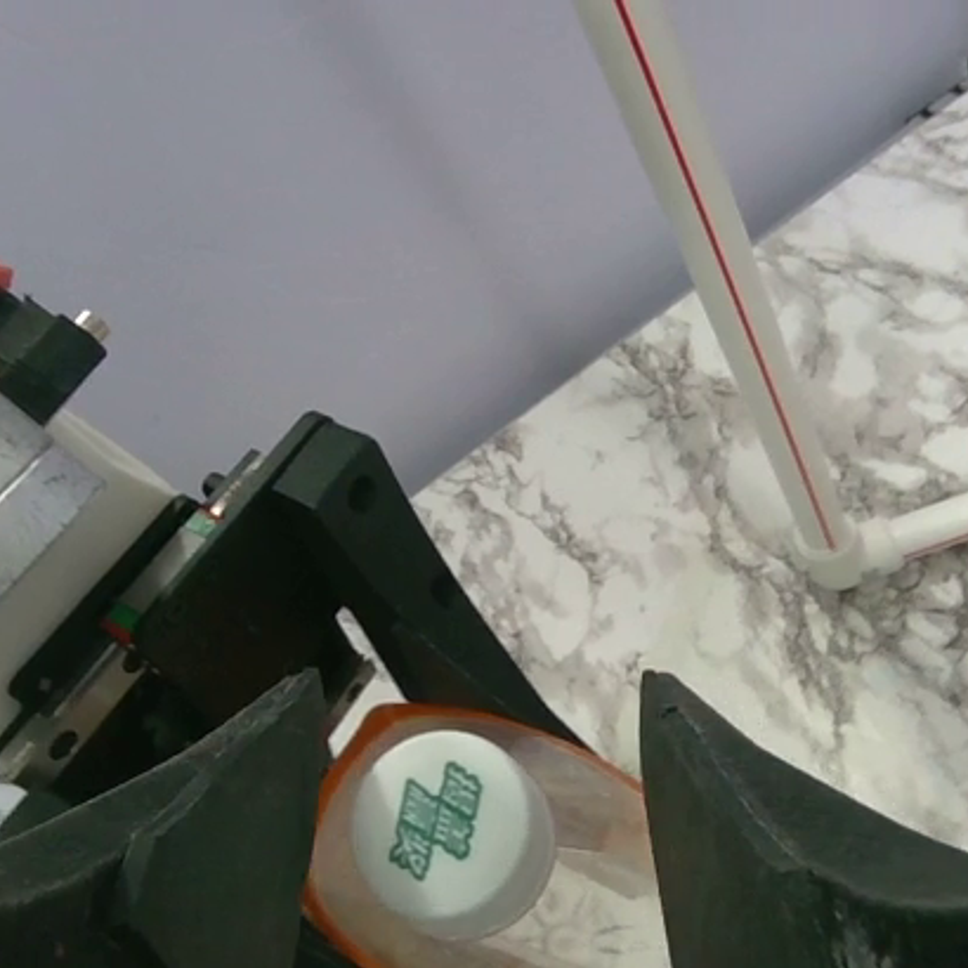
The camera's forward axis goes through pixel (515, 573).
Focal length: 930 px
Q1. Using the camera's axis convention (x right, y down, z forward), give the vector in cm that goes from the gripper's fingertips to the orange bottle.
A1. (0.1, 2.6, -0.4)

